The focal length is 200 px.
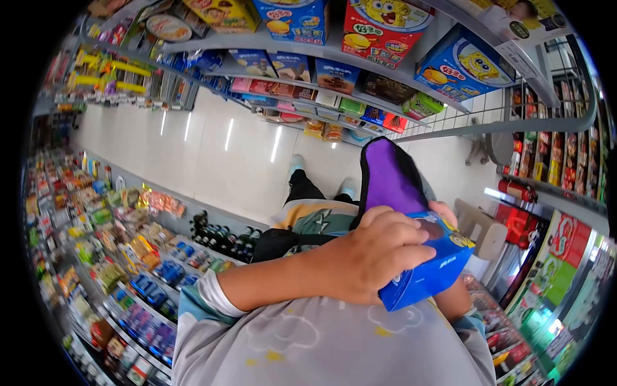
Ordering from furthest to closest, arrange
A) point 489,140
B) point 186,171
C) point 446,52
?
point 186,171 > point 489,140 > point 446,52

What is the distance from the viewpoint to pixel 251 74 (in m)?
0.43

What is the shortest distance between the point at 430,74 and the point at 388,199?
200mm

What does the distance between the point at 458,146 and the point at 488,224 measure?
1045mm

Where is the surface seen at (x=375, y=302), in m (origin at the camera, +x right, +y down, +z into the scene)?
(0.064, 0.134, 0.211)

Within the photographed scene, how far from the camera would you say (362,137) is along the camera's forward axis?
117.7 cm

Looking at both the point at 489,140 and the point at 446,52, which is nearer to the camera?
the point at 446,52

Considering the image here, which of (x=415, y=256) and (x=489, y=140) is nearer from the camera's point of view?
(x=415, y=256)

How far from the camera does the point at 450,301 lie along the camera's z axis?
266 millimetres

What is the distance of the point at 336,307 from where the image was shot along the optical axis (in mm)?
221

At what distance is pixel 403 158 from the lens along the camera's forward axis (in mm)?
257

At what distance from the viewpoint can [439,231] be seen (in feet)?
0.69

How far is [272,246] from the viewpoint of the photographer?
412mm

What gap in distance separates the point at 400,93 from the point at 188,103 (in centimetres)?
164.5

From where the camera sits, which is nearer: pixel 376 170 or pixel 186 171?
pixel 376 170

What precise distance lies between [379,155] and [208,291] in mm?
318

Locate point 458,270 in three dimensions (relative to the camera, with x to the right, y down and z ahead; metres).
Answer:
(0.172, 0.098, 0.193)

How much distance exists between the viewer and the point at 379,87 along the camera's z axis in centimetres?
38.6

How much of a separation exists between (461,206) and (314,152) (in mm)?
1473

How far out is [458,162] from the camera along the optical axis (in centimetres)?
154.5

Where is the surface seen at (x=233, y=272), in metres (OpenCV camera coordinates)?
(-0.135, 0.118, 0.259)

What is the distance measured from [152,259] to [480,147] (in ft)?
8.65

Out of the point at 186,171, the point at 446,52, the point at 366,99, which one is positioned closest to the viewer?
the point at 446,52
